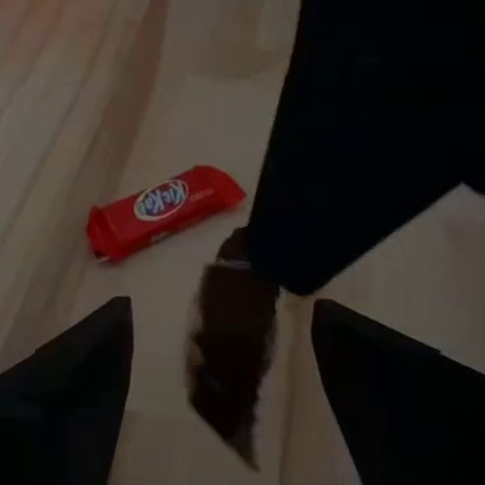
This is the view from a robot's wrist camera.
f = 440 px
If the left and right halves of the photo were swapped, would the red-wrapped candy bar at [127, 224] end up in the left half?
No.
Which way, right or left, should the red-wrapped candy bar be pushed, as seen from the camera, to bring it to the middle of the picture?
Right.
